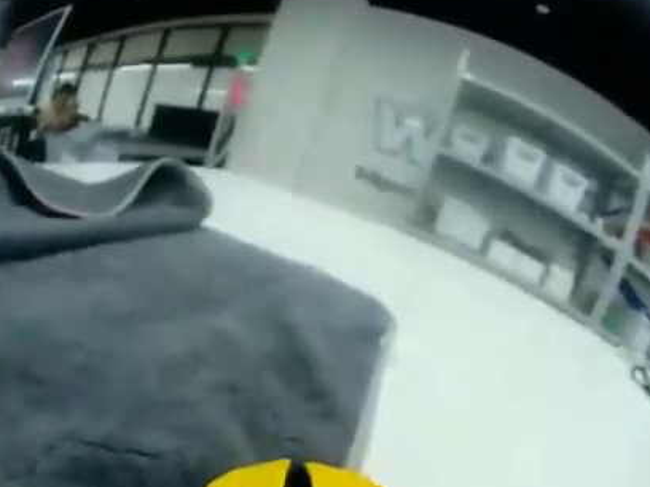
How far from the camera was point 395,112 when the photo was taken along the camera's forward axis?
8.913 feet

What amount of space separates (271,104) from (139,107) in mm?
2563

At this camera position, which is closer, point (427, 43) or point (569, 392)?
point (569, 392)

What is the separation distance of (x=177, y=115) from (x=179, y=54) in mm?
1269

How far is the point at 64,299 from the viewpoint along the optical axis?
0.480 ft

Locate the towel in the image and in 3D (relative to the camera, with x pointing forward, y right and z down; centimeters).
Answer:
[123, 360], at (12.3, -8.8, 4.9)

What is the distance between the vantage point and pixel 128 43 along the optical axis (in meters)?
3.968

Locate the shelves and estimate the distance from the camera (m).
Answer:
(553,182), 1.829 m

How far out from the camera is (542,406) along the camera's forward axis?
0.791 ft

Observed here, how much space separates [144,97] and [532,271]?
16.204 feet

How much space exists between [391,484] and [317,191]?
9.500ft

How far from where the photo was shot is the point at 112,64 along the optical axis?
4.080 metres

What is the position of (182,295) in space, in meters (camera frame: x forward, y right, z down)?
(0.196, -0.088, 0.030)

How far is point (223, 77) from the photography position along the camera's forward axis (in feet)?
12.036

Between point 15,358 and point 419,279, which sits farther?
point 419,279

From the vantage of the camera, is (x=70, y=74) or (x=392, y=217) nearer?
(x=392, y=217)

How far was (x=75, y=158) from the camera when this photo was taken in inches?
78.32

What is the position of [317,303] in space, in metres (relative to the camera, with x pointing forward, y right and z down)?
(0.243, -0.005, 0.043)

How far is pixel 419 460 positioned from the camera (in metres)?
0.140
